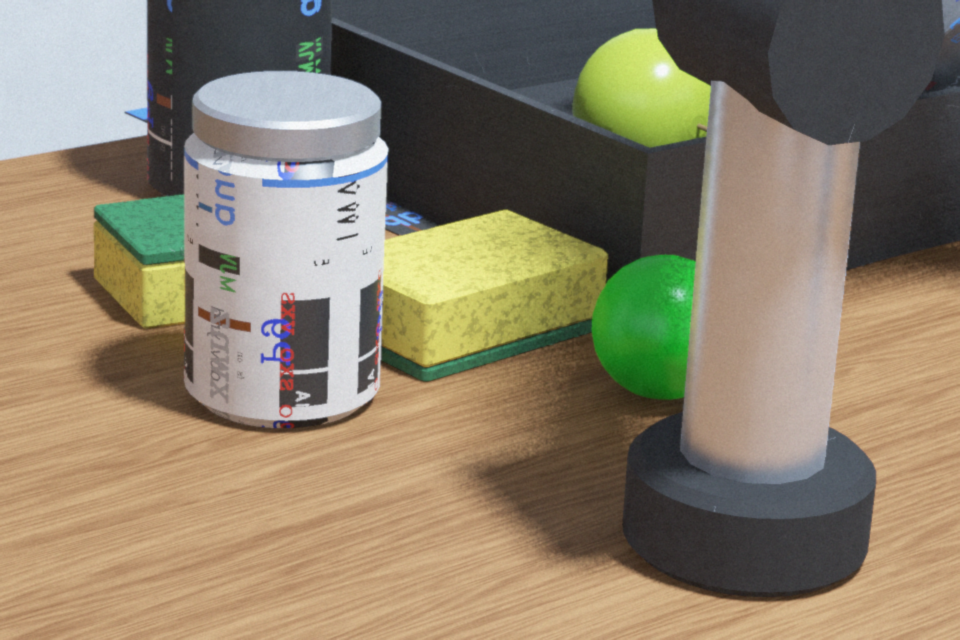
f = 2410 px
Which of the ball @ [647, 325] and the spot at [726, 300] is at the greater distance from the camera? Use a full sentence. Of the ball @ [647, 325] and the spot at [726, 300], the one with the larger depth is the ball @ [647, 325].
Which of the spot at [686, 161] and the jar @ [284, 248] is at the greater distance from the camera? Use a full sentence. Of the spot at [686, 161] and the jar @ [284, 248], the one with the larger depth is the spot at [686, 161].
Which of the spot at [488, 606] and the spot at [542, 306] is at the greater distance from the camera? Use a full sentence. Of the spot at [488, 606] and the spot at [542, 306], the one with the larger depth is the spot at [542, 306].
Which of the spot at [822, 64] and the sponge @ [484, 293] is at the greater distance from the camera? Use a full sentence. Of the spot at [822, 64] and the sponge @ [484, 293], the one with the larger depth is the sponge @ [484, 293].
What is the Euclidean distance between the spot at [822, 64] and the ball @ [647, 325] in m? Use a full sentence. The segment joining the spot at [822, 64] and the ball @ [647, 325] has a length of 0.204 metres.
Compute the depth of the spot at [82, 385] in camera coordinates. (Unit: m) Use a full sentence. The distance from the camera to the spot at [82, 385] is 0.937 metres.
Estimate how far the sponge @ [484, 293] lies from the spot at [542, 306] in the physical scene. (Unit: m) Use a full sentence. A string stretched from the spot at [542, 306] to the sponge @ [484, 293] would measure 0.035 metres.
